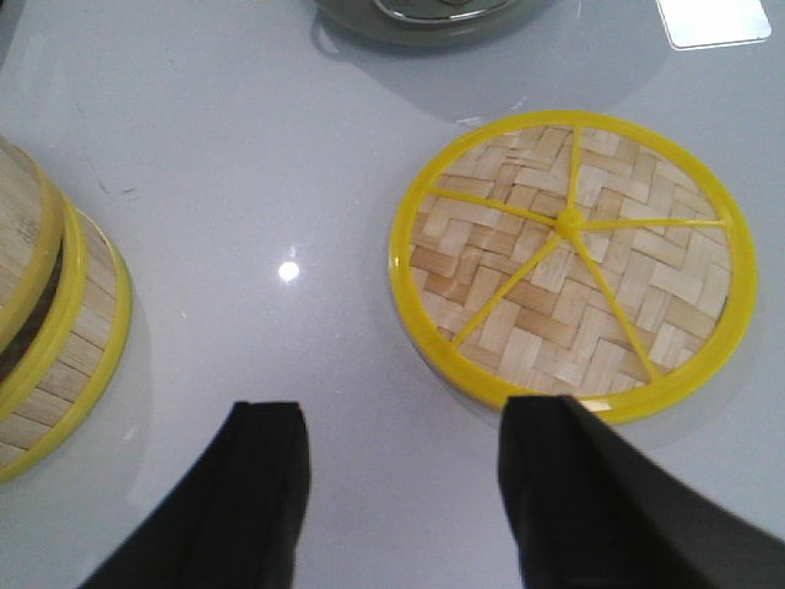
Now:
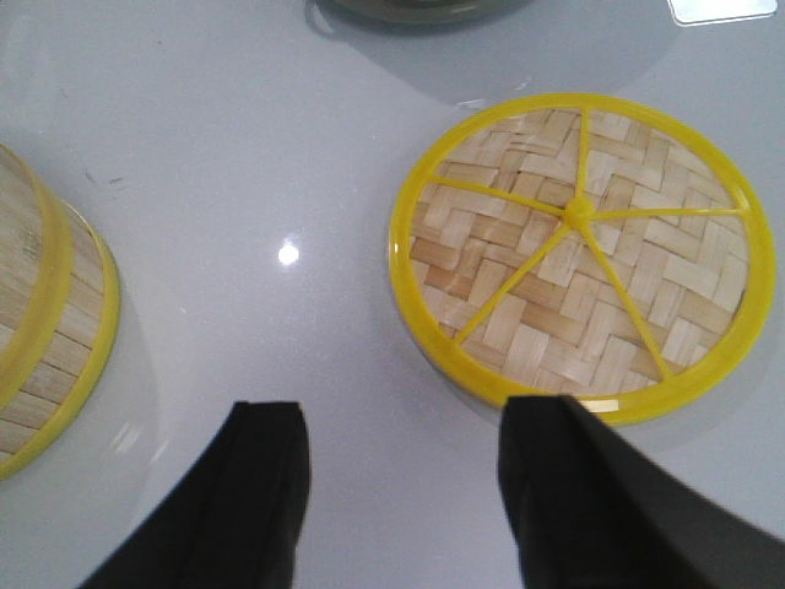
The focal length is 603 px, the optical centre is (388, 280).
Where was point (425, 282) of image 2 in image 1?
[424, 288]
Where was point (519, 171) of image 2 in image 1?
[514, 183]
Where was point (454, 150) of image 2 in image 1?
[452, 164]
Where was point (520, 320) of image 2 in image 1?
[514, 324]
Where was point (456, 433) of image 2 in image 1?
[453, 433]
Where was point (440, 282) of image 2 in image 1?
[439, 288]
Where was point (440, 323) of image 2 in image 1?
[439, 327]
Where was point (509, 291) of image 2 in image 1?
[504, 296]
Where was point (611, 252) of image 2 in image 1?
[600, 260]
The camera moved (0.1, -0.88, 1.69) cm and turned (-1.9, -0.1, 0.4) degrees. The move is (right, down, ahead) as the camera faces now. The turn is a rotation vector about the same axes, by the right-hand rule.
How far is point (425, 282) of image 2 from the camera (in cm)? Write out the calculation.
Same point in image 1: (424, 288)
Lens distortion: small
Corrected for the turn = (424, 288) rotated by (1.9, 0.1, -0.4) degrees = (425, 268)
Shift in y = 268 - 282 = -14 px
Pixels from centre = 268 - 280 = -12 px
Depth = (focal length * move down - pixels from centre * move ahead) / shift = (603 * (-0.88) - (-12) * 1.69) / (-14) = (-530.64 - (-20.28)) / (-14) = -510.36 / (-14) = 36.5 cm
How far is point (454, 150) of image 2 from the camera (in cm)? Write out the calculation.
Same point in image 1: (452, 164)
Lens distortion: small
Corrected for the turn = (452, 164) rotated by (1.9, 0.1, -0.4) degrees = (453, 143)
Shift in y = 143 - 150 = -7 px, too small to triangulate
Depth ~ 39.8 cm
